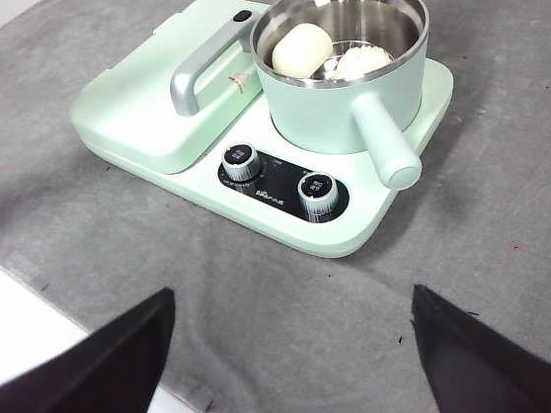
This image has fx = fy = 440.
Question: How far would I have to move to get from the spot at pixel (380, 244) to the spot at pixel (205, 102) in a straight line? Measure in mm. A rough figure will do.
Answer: about 219 mm

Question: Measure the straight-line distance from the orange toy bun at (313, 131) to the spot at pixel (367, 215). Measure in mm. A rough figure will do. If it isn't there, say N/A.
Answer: N/A

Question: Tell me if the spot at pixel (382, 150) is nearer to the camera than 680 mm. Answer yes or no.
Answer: yes

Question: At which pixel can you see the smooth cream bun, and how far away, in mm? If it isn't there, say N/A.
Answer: (302, 50), 413 mm

